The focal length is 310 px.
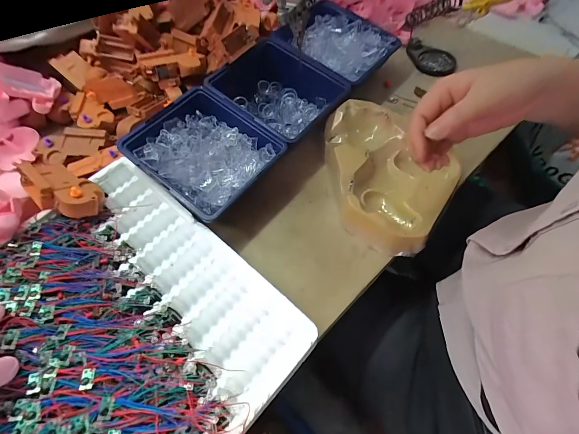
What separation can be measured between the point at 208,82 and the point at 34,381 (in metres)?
0.386

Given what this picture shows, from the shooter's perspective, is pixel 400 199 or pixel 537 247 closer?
pixel 537 247

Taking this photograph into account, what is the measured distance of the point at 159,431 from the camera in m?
0.243

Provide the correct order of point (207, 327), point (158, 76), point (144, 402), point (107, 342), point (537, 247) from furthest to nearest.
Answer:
point (158, 76) > point (207, 327) > point (107, 342) > point (144, 402) > point (537, 247)

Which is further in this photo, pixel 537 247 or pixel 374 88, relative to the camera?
pixel 374 88

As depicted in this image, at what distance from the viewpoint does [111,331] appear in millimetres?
294

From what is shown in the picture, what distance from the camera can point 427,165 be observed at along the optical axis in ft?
0.894

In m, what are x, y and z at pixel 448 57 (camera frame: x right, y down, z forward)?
(0.279, -0.280, 0.544)

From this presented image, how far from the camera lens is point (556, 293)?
0.601 feet

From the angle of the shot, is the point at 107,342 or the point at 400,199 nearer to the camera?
the point at 107,342

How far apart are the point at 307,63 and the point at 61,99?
1.332 ft

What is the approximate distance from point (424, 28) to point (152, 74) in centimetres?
47.8

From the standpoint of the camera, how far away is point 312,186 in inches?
16.81

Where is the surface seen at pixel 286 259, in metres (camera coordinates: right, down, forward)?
(-0.003, 0.050, 0.366)

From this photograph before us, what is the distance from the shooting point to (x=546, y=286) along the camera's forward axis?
0.630 feet

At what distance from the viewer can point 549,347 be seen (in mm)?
171

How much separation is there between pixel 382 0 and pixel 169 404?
0.694m

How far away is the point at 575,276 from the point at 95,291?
38.7 centimetres

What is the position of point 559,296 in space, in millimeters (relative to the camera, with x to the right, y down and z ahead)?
(156, 46, 180)

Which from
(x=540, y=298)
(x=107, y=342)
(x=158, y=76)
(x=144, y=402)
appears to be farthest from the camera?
(x=158, y=76)

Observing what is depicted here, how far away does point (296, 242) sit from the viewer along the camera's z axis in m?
0.379

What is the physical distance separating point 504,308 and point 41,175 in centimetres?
48.4

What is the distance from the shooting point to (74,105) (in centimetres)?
49.4
